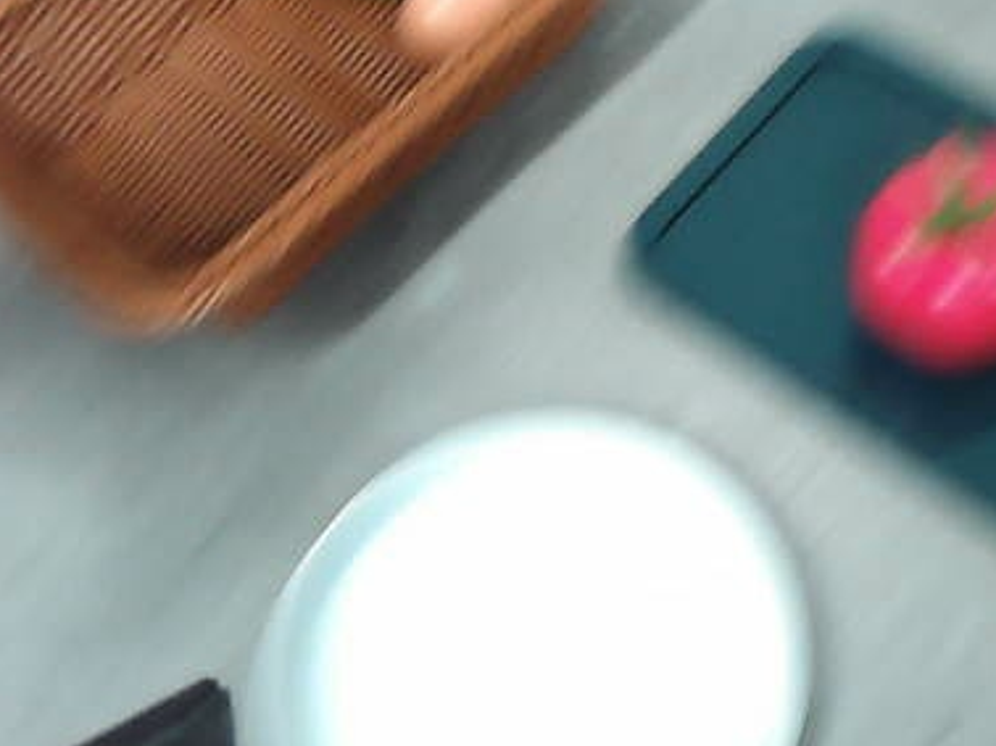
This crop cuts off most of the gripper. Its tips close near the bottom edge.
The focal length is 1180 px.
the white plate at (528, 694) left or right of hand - Left.
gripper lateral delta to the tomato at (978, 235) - Right 10.5 cm.
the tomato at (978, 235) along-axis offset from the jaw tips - 29.6 cm.
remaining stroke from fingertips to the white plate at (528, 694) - 25.2 cm.
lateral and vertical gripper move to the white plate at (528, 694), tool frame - Left 5.0 cm / down 16.7 cm.
